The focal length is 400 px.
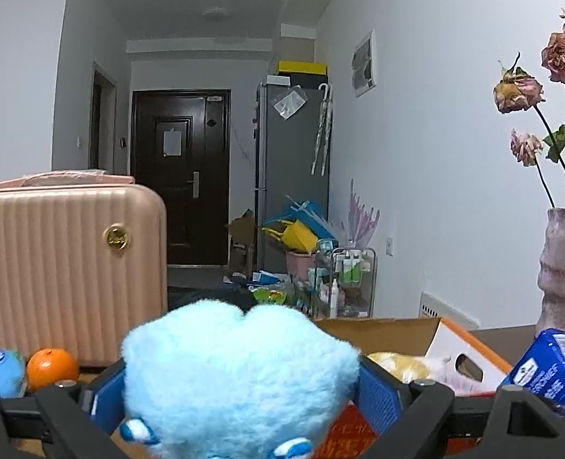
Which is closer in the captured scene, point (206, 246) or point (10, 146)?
point (10, 146)

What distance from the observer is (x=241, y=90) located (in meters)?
4.656

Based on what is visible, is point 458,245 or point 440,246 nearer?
point 458,245

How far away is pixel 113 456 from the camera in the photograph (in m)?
0.062

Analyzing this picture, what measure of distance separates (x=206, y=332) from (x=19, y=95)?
2.946 metres

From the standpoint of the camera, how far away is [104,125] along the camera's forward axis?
3.749m

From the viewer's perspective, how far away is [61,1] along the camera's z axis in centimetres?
223.4

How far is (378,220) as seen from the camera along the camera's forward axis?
7.063 ft

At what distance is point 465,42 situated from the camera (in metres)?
1.236

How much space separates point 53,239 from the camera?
0.427 meters

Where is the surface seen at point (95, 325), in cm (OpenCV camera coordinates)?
(-22.8, 11.6, 44.8)

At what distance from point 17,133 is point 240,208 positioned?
114.29 inches

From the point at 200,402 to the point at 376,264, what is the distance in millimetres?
2110

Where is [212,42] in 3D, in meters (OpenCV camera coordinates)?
(-0.761, -2.181, 4.288)

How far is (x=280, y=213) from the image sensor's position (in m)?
3.105

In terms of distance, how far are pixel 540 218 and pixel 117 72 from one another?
417.9 centimetres

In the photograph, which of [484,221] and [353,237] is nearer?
[484,221]

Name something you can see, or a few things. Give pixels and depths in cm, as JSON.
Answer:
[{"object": "blue plush toy", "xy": [238, 379], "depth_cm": 10.7}]
